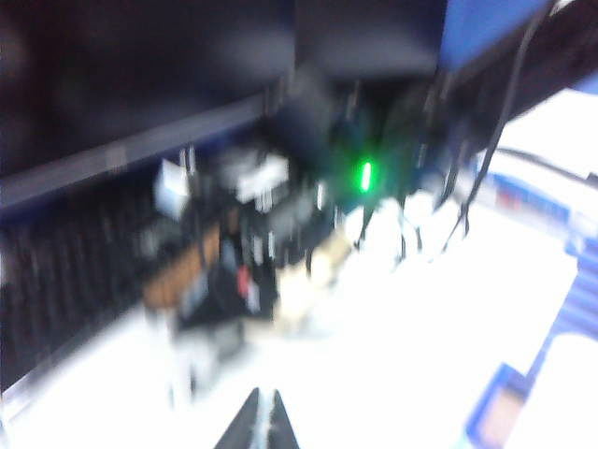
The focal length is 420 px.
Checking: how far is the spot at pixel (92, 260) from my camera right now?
Around 49.2 centimeters

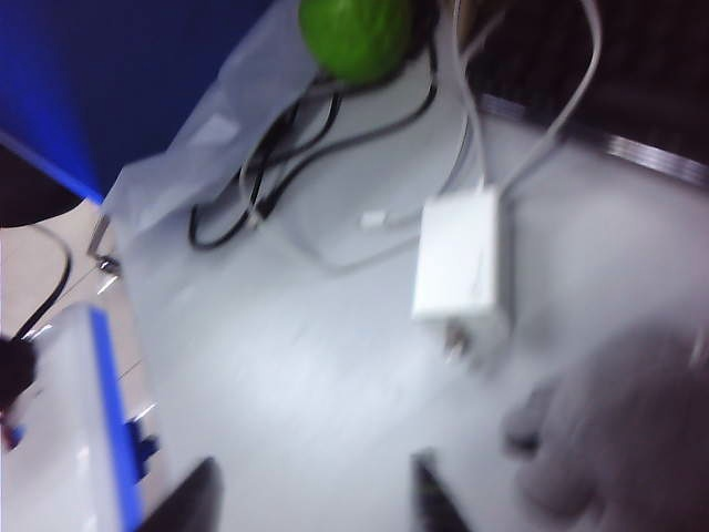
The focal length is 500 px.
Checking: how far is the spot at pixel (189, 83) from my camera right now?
Around 47.6 centimeters

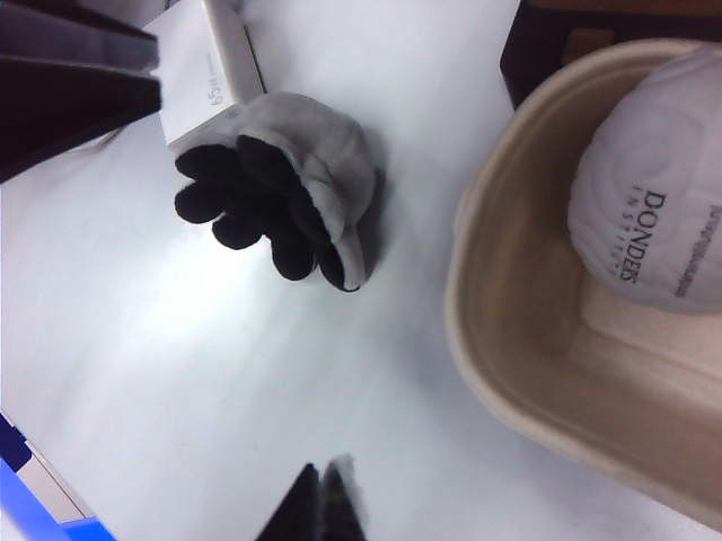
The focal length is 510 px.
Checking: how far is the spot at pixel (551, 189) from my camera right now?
Around 17.3 centimeters

